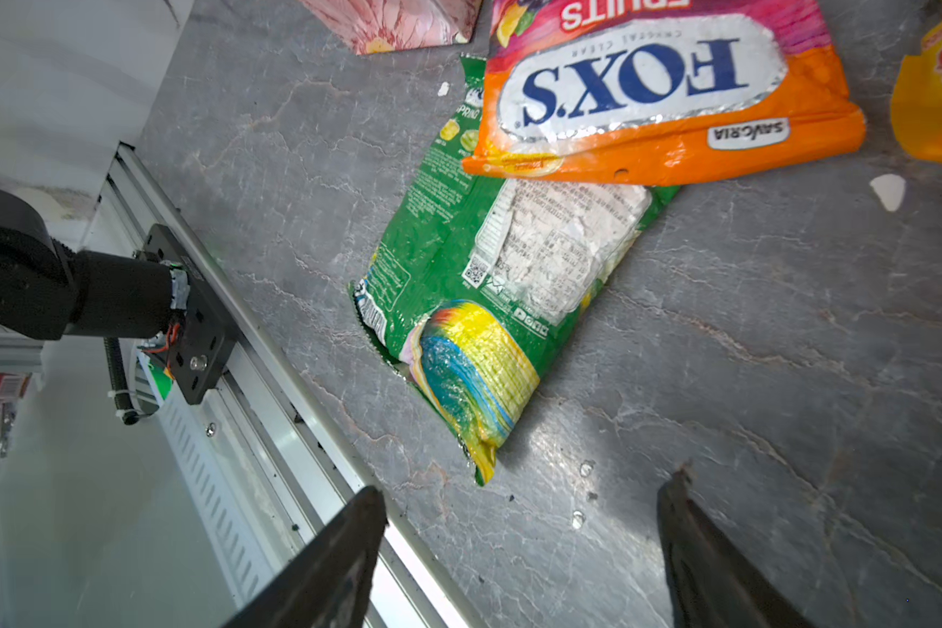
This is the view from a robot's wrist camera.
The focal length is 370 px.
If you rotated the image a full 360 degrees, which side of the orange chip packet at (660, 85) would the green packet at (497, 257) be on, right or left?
left
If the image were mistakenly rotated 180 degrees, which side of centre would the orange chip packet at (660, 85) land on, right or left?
left
